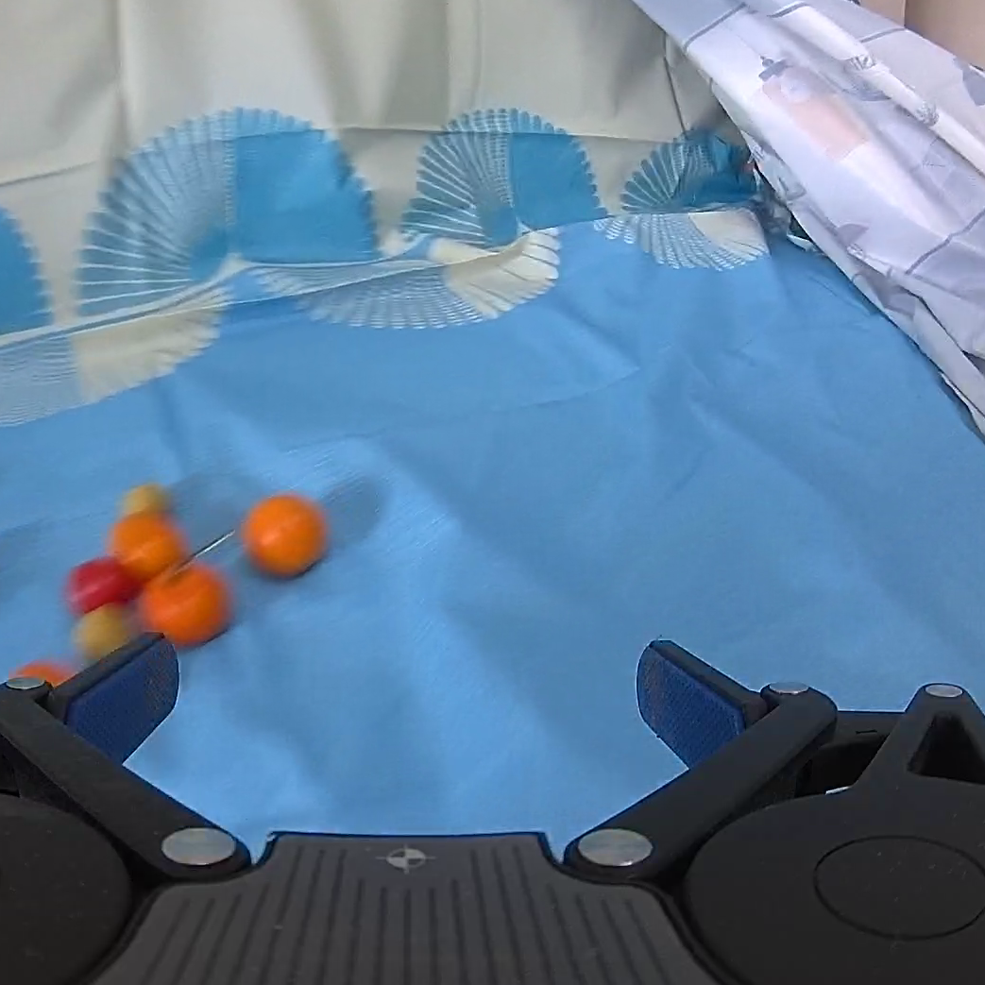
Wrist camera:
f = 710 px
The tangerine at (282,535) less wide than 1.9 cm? no
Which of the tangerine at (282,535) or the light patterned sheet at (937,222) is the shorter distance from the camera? the tangerine
